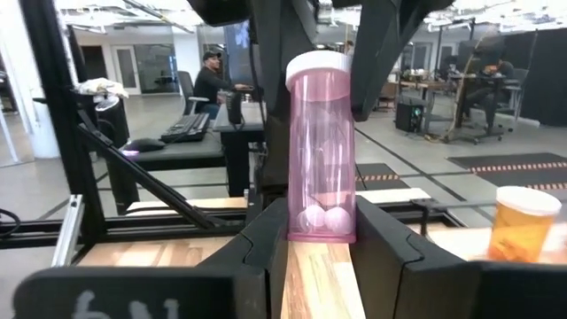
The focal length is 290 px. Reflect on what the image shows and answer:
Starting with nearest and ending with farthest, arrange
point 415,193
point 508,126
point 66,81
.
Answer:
1. point 66,81
2. point 415,193
3. point 508,126

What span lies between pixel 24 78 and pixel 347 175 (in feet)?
14.795

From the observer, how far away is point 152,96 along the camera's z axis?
4.699 m

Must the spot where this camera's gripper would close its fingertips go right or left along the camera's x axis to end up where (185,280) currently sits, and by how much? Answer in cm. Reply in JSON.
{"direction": "left", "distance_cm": 2.3}

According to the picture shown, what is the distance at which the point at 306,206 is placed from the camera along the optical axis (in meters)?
0.096

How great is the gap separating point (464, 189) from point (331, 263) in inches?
109.23

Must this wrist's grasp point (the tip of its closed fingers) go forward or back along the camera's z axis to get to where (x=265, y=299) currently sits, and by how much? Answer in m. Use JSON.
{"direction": "back", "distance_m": 0.050}

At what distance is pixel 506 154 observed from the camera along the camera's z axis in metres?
3.633

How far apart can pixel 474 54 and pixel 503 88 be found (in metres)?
0.680

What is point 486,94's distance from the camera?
424.9 centimetres

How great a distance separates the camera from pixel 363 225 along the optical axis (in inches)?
3.33

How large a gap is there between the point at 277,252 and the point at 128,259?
1.815 feet

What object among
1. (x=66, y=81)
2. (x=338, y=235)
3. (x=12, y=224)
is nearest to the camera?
(x=338, y=235)

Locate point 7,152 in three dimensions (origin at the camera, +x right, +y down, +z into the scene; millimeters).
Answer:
(-3606, -100, 3649)

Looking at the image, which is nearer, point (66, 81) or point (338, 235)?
point (338, 235)

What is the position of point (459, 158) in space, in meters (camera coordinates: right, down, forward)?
(2.141, -0.031, 3.556)

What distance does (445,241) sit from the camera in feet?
1.016

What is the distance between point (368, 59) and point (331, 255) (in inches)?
18.75

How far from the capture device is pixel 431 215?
0.621m

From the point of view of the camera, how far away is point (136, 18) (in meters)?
4.176

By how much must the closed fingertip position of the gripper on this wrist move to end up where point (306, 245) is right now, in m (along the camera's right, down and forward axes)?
(0.026, 0.146, 0.443)

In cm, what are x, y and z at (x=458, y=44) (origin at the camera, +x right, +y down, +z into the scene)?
(264.3, -179.6, 440.1)

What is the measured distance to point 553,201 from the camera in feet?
0.834

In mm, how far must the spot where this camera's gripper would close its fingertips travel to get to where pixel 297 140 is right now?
27

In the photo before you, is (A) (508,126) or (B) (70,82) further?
(A) (508,126)

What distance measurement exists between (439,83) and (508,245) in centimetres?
498.9

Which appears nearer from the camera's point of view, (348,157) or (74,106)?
(348,157)
